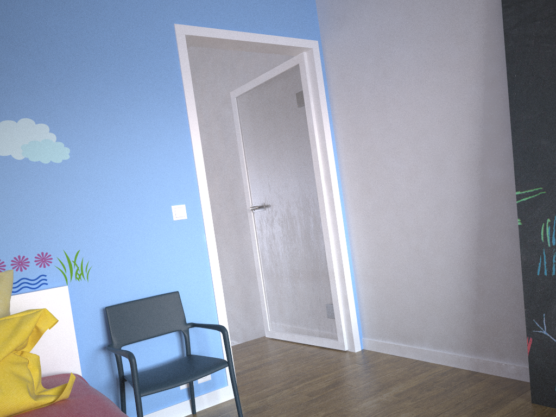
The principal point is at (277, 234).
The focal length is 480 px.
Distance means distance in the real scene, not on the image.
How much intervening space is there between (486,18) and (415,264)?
135 centimetres

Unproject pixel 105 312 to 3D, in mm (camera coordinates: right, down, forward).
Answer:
(-857, 384, 2383)

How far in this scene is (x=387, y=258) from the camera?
305 cm

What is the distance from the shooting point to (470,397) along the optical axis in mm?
2296

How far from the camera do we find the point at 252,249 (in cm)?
439

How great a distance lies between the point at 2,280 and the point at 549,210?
2.31 meters

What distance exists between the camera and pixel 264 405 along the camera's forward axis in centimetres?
256

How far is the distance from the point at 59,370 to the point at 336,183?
2006 mm

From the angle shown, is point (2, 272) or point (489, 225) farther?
point (489, 225)

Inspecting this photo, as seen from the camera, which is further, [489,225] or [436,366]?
[436,366]

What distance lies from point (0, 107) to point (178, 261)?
3.63 feet

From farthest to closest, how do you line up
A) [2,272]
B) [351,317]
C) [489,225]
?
[351,317]
[489,225]
[2,272]

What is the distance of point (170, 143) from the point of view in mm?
2623

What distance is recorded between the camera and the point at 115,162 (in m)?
2.45

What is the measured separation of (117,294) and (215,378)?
2.43ft

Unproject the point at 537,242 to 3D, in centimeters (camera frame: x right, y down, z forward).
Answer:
(113, 3, 209)

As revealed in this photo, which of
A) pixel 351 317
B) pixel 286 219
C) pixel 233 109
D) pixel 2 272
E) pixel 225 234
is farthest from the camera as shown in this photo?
pixel 225 234

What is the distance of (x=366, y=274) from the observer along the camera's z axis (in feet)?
10.6

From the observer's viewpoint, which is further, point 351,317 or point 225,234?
point 225,234

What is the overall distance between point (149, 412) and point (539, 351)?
1.89 m

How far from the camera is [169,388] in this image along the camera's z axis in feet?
6.91

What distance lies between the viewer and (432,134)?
8.68 ft

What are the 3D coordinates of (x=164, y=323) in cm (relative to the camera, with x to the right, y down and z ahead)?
(-58, 46, 247)
